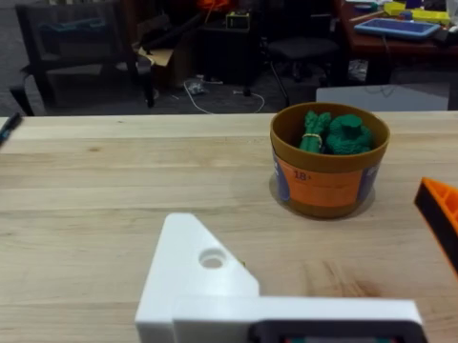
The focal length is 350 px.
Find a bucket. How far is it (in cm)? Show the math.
Location: (324, 181)
Endpoints: (274, 160), (380, 160)
Size in pixels = 380 - 274 = 106 px
Physical size ≈ 11.7 cm
Distance from the camera = focal length × physical size / size in pixels = 350 × 11.7 / 106 = 38.6 cm
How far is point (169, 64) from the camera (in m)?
2.98
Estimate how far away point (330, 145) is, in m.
0.43
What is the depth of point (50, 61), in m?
1.67
